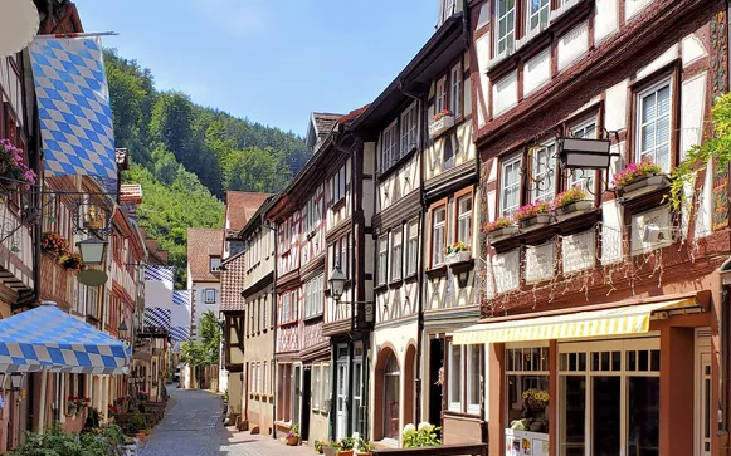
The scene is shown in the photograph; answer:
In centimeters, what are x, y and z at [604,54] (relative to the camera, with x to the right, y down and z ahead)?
(311, -226, 1446)

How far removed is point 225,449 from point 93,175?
1746cm

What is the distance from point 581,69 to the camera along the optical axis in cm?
1511

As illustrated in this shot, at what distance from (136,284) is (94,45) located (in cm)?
4177

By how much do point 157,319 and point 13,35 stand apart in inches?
2374

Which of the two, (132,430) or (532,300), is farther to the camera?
(132,430)

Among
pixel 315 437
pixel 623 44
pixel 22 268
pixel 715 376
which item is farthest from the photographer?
pixel 315 437

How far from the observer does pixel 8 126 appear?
18.8m

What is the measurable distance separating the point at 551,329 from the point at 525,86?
449 centimetres

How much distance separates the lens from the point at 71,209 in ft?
90.8

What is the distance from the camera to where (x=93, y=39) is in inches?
632

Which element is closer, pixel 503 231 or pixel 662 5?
pixel 662 5

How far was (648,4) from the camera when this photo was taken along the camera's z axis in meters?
13.5

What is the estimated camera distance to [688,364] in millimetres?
12910

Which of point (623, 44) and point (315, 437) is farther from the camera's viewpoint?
point (315, 437)

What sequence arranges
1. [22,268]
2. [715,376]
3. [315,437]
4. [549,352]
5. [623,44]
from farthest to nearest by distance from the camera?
[315,437]
[22,268]
[549,352]
[623,44]
[715,376]

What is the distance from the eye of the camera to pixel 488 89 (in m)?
19.1

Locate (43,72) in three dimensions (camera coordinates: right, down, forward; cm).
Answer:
(-438, -213, 1567)

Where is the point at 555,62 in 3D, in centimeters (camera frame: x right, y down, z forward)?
(278, -243, 1630)

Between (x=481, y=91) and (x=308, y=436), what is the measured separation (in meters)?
19.1

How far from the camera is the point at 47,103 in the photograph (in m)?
15.9

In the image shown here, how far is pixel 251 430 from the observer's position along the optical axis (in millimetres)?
46245

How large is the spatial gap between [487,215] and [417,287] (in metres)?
4.59
